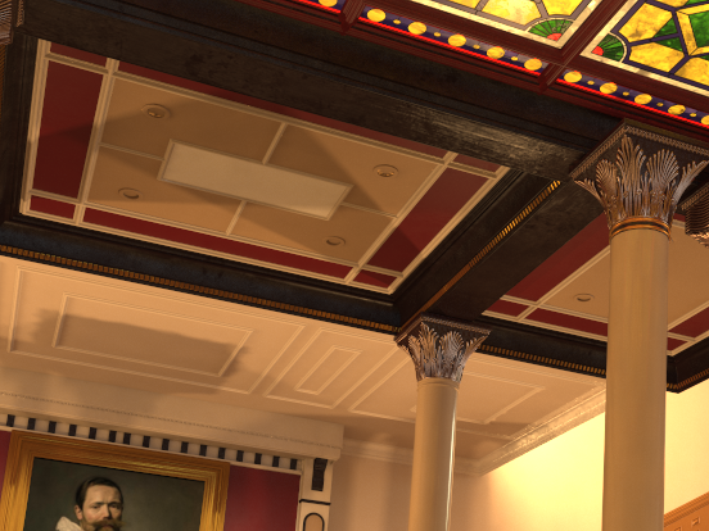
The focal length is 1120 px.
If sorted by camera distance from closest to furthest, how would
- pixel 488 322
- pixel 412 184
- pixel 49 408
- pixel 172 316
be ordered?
pixel 412 184
pixel 488 322
pixel 172 316
pixel 49 408

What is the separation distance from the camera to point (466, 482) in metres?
14.9

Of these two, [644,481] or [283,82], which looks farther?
[283,82]

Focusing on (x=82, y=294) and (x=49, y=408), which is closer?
(x=82, y=294)

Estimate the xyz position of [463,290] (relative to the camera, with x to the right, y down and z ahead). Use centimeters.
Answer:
(87, 20, 911)

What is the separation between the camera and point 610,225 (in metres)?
6.94

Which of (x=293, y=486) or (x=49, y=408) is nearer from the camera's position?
(x=49, y=408)

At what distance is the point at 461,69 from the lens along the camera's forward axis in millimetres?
6938

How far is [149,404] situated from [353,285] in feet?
14.5

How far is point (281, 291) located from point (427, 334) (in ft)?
4.30

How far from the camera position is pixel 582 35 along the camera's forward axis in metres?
6.58

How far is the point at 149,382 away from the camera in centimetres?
1308

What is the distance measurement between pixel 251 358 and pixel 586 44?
6384 millimetres

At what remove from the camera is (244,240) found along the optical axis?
929 cm

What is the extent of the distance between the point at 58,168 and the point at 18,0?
8.00 feet

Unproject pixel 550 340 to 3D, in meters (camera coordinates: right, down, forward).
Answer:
(1.84, 0.69, 10.50)

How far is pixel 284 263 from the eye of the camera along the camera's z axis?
380 inches

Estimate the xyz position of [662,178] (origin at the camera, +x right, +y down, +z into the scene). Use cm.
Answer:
(183, -51, 685)

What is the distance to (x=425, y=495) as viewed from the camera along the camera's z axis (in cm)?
910

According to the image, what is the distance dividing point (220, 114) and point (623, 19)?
106 inches

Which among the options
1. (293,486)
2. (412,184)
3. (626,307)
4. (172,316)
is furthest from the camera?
(293,486)

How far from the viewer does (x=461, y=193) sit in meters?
8.36

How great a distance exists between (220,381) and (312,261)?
3.74m
